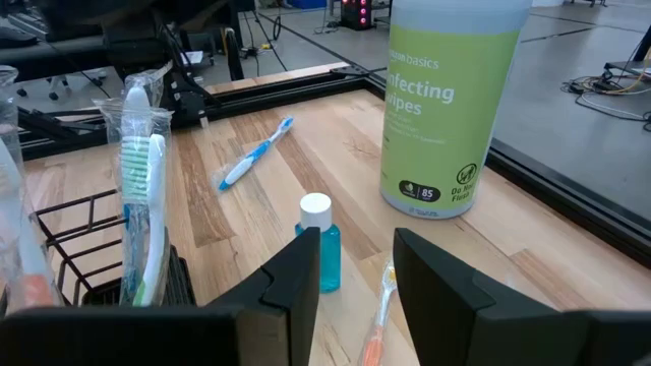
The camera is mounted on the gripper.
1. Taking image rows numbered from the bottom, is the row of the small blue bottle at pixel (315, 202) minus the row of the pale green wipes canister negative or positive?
Negative
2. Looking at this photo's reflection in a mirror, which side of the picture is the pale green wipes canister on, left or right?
Left
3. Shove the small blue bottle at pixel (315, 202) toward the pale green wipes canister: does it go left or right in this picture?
Right
